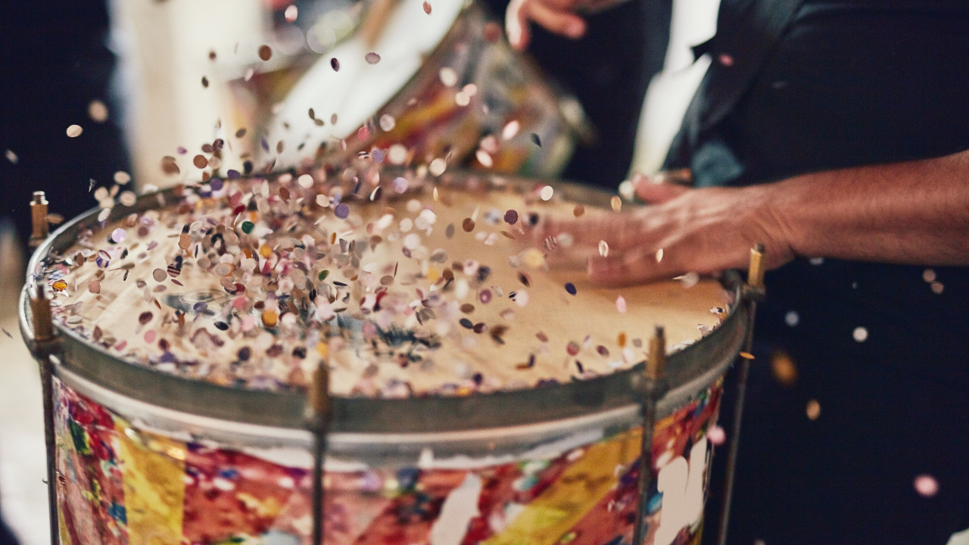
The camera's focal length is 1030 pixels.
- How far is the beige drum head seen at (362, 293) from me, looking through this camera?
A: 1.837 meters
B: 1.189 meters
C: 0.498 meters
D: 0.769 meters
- D
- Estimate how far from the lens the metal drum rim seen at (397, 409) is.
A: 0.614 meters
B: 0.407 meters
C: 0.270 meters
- A
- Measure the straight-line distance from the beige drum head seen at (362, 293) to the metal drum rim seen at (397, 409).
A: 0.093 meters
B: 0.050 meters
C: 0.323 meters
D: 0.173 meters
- D
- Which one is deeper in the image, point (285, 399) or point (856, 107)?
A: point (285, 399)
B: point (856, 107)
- B
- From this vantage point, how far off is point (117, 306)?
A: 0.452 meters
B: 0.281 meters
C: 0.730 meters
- C
